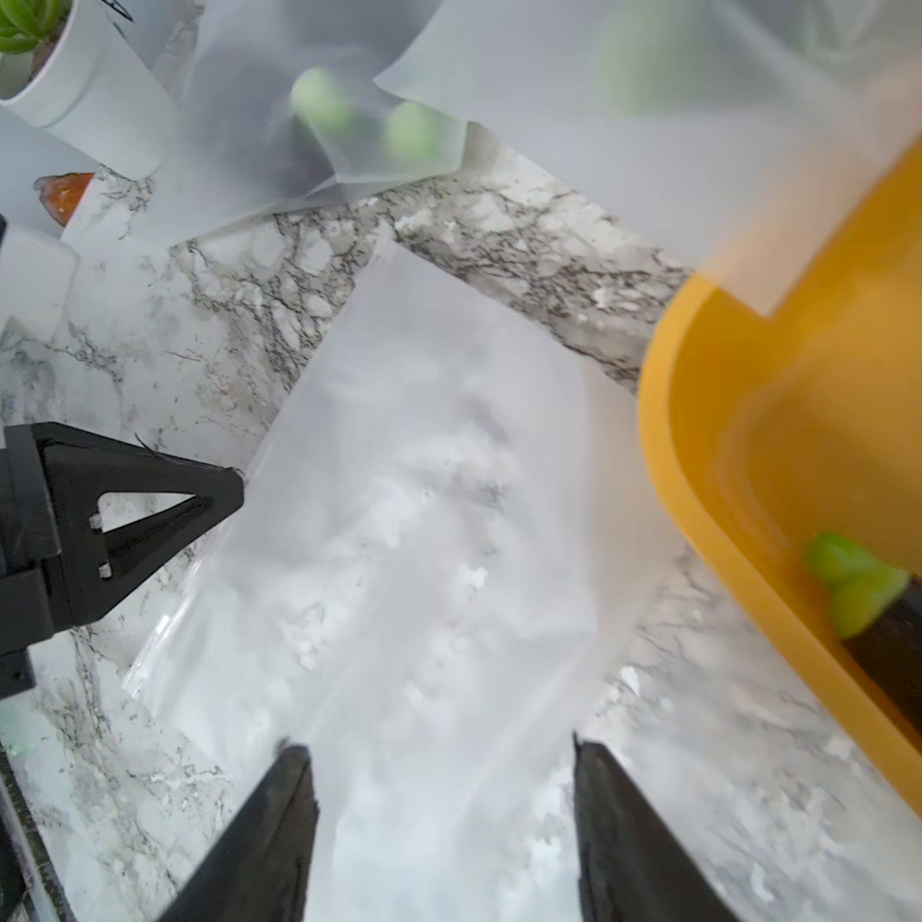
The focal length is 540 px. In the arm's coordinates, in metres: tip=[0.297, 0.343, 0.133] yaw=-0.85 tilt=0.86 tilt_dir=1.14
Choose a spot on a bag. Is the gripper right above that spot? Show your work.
Bag: pixel (429, 512)
Going straight down, the gripper lands at: (570, 713)
Offset right in the image ≈ -0.057 m
Offset up in the image ≈ 0.077 m
Image right, in the arm's axes = (cos(yaw), sin(yaw)) = (cos(-0.85), sin(-0.85)) = (0.660, -0.751)
Image up, in the arm's axes = (-sin(yaw), cos(yaw)) = (0.751, 0.660)
Move = offset right · image right + offset up · image up = -0.057 · (0.660, -0.751) + 0.077 · (0.751, 0.660) = (0.020, 0.094) m
Target = tip + move = (0.297, 0.343) + (0.020, 0.094) = (0.317, 0.437) m
Length of the move = √(0.020² + 0.094²) = 0.096 m
Lined up (within 0.02 m)? 0.096 ≥ 0.02, so no
